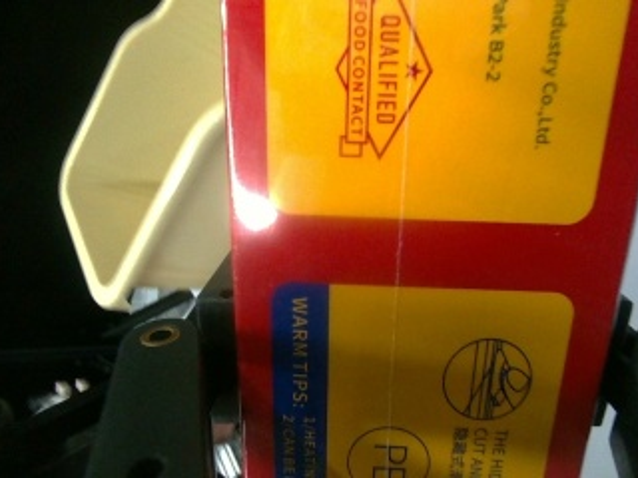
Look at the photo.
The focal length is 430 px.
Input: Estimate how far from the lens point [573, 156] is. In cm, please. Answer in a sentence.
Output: In camera coordinates, point [573, 156] has a depth of 6.0 centimetres.
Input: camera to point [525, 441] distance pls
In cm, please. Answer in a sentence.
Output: Along the camera's viewing axis, point [525, 441] is 7.3 centimetres out.
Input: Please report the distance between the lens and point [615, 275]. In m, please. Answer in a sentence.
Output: The depth of point [615, 275] is 0.063 metres.
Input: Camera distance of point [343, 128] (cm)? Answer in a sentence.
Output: Point [343, 128] appears at a camera distance of 6.3 centimetres.
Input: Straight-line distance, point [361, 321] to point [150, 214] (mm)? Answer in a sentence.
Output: Measured point to point, point [361, 321] and point [150, 214] are 246 millimetres apart.
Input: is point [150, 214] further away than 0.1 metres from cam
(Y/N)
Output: Y.
